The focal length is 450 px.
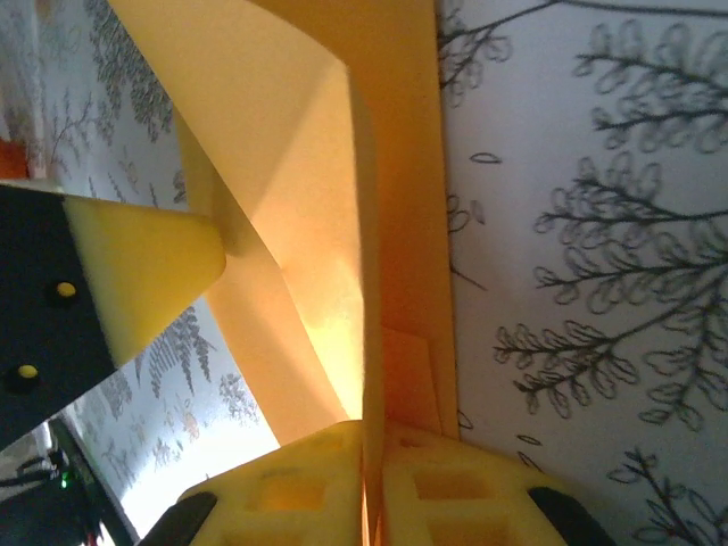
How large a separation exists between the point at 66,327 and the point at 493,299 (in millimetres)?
79

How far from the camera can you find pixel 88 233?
3.34 inches

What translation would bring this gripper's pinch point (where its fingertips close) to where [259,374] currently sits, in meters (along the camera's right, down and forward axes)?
(-0.032, -0.007, 0.033)

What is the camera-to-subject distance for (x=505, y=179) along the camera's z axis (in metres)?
0.064

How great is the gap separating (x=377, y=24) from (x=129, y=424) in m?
0.255

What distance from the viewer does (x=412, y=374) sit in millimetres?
82

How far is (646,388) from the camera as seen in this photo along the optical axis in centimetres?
5.7

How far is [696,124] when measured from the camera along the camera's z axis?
1.88 inches

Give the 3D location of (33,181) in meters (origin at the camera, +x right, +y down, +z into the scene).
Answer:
(-0.192, -0.052, 0.252)

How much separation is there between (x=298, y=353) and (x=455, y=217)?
0.057 metres

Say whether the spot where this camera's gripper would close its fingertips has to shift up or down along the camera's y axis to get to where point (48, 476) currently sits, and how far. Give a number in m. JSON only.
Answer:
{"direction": "down", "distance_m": 0.142}

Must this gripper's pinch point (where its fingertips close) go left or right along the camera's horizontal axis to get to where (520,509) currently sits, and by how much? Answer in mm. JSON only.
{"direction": "right", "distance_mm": 19}

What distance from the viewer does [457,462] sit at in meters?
0.071

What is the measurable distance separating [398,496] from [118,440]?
0.907ft

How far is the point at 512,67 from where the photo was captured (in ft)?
0.198

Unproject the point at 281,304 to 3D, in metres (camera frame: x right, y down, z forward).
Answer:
(-0.021, 0.008, 0.110)

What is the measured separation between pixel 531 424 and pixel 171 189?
0.418ft

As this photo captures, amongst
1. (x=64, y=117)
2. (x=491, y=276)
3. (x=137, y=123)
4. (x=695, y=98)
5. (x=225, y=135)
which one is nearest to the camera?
(x=695, y=98)

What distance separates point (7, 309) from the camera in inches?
3.14

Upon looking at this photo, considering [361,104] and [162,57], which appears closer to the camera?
[361,104]

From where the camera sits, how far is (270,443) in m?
0.133

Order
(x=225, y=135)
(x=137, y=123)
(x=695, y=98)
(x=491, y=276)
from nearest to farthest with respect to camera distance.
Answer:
(x=695, y=98), (x=491, y=276), (x=225, y=135), (x=137, y=123)

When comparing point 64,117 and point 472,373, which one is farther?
point 64,117

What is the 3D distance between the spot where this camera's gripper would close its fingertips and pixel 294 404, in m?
0.031

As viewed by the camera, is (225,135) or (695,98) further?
(225,135)

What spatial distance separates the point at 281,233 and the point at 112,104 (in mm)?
116

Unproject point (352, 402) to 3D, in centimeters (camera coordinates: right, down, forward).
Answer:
(-0.3, 2.8, 9.7)
